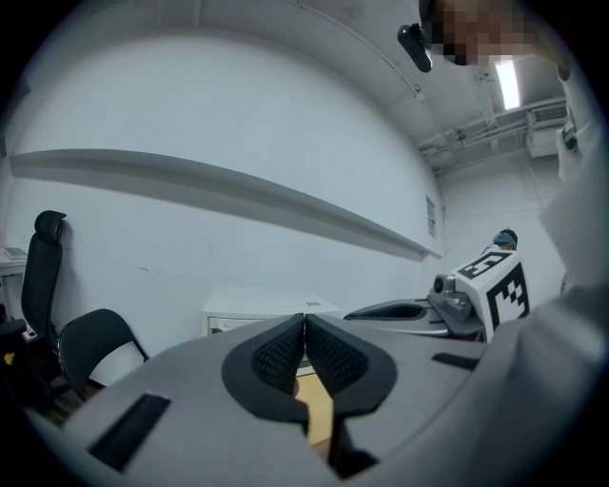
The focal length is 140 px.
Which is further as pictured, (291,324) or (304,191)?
(304,191)

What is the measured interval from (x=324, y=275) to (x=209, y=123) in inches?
42.76

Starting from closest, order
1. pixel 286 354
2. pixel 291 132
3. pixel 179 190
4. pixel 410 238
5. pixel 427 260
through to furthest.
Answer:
pixel 286 354
pixel 179 190
pixel 291 132
pixel 410 238
pixel 427 260

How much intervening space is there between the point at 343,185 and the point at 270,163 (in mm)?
457

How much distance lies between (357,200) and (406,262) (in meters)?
1.189

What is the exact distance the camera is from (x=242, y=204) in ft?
2.370

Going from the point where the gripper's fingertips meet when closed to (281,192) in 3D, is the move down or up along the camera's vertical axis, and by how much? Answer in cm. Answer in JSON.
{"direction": "up", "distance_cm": 31.8}

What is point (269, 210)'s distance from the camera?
793 mm

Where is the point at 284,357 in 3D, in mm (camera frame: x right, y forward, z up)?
(-13, 77, -73)

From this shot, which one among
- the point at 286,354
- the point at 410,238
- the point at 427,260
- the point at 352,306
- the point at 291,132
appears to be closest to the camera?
the point at 286,354

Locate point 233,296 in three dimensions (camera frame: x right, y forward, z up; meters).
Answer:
(-0.244, 0.447, -0.186)

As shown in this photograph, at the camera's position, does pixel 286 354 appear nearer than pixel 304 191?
Yes

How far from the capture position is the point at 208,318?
0.985 feet

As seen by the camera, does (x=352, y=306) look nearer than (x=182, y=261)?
No

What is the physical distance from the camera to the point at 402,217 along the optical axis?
1199 millimetres

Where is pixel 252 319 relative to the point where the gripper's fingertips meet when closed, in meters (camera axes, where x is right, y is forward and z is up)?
(-0.148, 0.237, -0.154)

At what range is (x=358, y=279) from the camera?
108.7cm

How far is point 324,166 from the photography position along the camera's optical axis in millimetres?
788

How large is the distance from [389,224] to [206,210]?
4.172 feet

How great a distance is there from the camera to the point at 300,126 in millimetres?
733

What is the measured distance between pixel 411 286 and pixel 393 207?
1155 millimetres

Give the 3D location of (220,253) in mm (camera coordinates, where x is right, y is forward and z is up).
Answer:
(-422, 659, -57)

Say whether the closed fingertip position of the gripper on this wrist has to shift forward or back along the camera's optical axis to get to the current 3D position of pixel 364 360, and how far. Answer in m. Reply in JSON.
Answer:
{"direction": "back", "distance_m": 0.058}

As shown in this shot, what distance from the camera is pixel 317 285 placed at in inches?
35.66

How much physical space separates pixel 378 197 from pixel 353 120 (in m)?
0.736

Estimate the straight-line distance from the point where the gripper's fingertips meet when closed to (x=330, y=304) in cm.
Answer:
44.1

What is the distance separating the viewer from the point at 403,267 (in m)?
1.461
